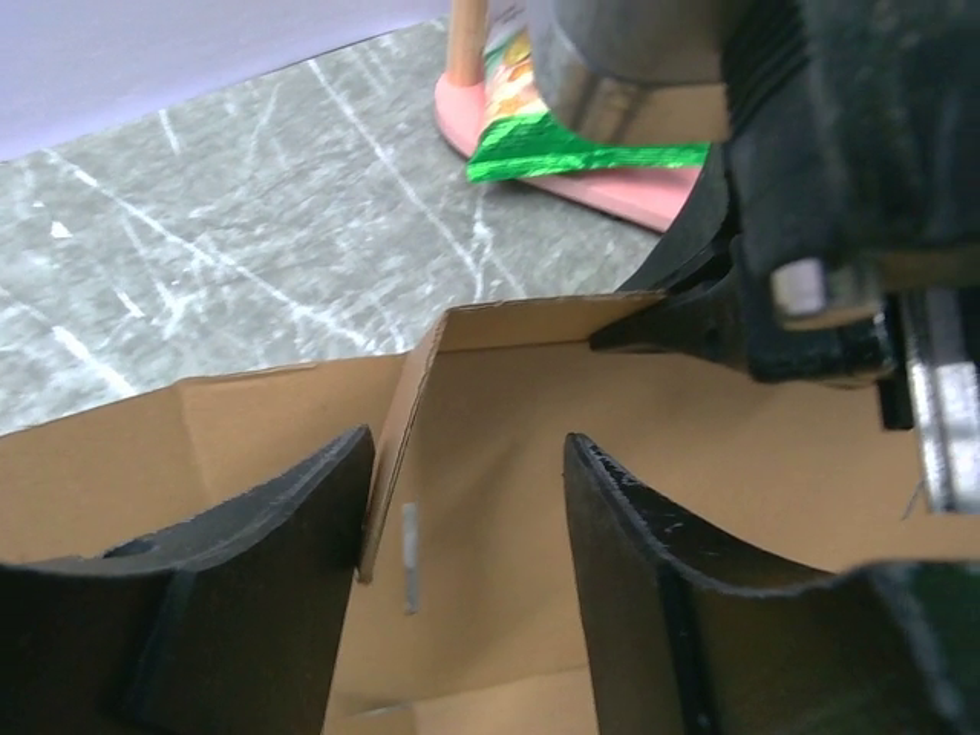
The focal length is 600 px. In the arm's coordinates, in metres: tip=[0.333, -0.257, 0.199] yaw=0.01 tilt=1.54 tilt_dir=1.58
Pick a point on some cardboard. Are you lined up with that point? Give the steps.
Cardboard: at (793, 467)
Where the gripper would land if lowered straight down: (437, 580)
Gap right in the image ~ 0.147 m
Gap up in the image ~ 0.049 m
Image right, in the arm's axes = (cos(yaw), sin(yaw)) = (cos(0.01), sin(0.01)) = (1.000, 0.010)
Image up, in the arm's axes = (-sin(yaw), cos(yaw)) = (-0.010, 1.000)
Move = gap right * image right + gap up * image up = 0.147 * (1.000, 0.010) + 0.049 * (-0.010, 1.000) = (0.147, 0.050) m
New position = tip + move = (0.333, -0.257) + (0.147, 0.050) = (0.480, -0.207) m
Length of the move = sqrt(0.147**2 + 0.050**2) = 0.155 m
Lined up (within 0.02 m)? 0.155 >= 0.02, so no
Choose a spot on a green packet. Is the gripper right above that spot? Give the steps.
Green packet: at (525, 144)
Where the gripper would land if lowered straight down: (437, 580)
Gap right in the image ~ 0.043 m
Gap up in the image ~ 0.323 m
Image right, in the arm's axes = (cos(yaw), sin(yaw)) = (cos(0.01), sin(0.01)) = (1.000, 0.010)
Image up, in the arm's axes = (-sin(yaw), cos(yaw)) = (-0.010, 1.000)
Move = gap right * image right + gap up * image up = 0.043 * (1.000, 0.010) + 0.323 * (-0.010, 1.000) = (0.040, 0.323) m
New position = tip + move = (0.333, -0.257) + (0.040, 0.323) = (0.373, 0.066) m
Length of the move = sqrt(0.040**2 + 0.323**2) = 0.325 m
Lined up (within 0.02 m)? 0.325 >= 0.02, so no
